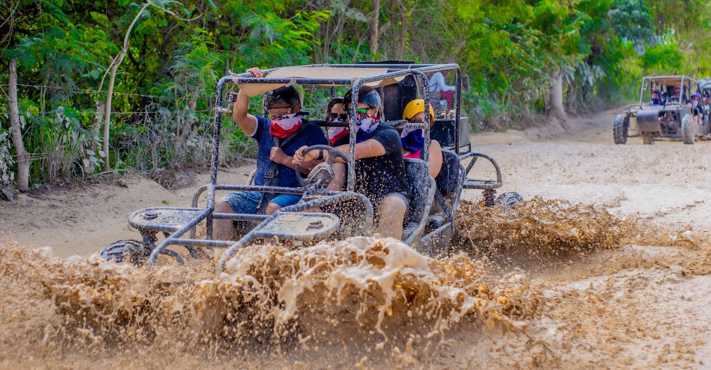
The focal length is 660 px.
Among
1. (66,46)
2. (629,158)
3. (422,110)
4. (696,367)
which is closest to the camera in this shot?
(696,367)

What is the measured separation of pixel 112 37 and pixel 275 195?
5.47 metres

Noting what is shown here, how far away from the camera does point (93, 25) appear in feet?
28.7

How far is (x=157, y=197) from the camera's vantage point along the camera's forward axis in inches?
312

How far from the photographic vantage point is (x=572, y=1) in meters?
19.2

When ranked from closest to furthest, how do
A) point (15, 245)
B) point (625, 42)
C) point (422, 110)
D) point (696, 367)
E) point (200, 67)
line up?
point (696, 367) < point (15, 245) < point (422, 110) < point (200, 67) < point (625, 42)

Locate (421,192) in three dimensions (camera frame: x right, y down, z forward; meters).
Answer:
(0.48, 0.05, 4.81)

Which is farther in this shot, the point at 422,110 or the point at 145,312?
the point at 422,110

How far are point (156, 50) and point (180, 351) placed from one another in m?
7.35

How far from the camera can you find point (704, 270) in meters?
4.81

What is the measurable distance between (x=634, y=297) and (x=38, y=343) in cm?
356

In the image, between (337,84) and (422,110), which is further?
(422,110)

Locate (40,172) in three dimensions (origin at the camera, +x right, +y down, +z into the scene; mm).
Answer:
(-3580, -144, 7469)

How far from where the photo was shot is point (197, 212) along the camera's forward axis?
4.05 m

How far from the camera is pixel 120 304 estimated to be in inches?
130

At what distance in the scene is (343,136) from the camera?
5035 mm

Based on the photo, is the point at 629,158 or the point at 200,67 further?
the point at 629,158

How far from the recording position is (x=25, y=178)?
712cm

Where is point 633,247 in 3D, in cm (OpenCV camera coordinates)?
(244, 55, 577)

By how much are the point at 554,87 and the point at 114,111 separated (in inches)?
705

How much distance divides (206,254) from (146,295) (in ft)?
3.05

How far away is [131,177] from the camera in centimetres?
826

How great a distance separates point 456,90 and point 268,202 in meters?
2.13
